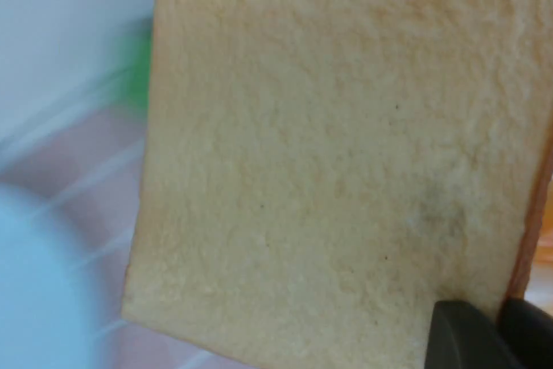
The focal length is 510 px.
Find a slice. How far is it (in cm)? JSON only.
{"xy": [334, 171], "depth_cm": 11.9}
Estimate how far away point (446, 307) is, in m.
0.110
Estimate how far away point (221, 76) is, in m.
0.125
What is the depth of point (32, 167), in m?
0.307
